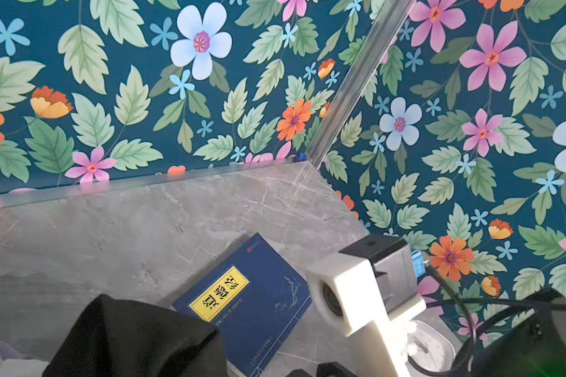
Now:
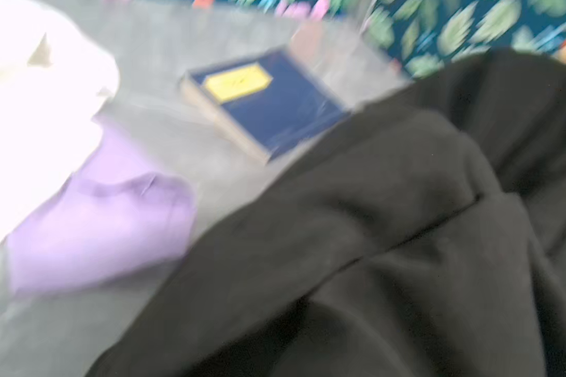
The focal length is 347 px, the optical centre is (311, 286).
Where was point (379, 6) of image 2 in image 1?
[335, 149]
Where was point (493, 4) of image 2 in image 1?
[432, 179]
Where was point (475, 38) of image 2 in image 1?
[420, 199]
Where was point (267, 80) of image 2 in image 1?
[243, 284]
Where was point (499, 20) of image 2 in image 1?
[439, 193]
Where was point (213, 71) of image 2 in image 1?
[192, 292]
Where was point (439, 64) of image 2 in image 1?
[387, 211]
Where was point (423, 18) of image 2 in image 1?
[375, 170]
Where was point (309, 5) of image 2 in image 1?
[273, 153]
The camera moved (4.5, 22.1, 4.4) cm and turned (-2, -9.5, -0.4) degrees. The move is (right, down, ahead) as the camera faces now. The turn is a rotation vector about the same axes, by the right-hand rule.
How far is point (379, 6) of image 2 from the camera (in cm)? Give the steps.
Match in image 1: (335, 149)
Lens distortion: small, but non-square pixels can throw off triangulation
Depth ≈ 71.3 cm
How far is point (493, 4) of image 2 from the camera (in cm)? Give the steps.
Match in image 1: (432, 179)
Lens distortion: small, but non-square pixels can throw off triangulation
Depth ≈ 57.2 cm
